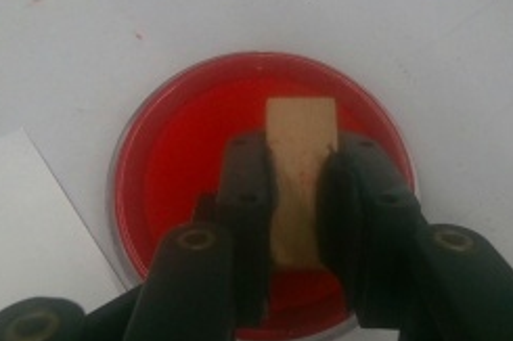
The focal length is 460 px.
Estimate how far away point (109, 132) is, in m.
0.135
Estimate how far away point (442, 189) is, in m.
0.134
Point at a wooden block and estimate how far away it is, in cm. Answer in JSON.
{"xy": [300, 118], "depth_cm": 9.5}
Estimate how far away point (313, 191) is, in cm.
9.3
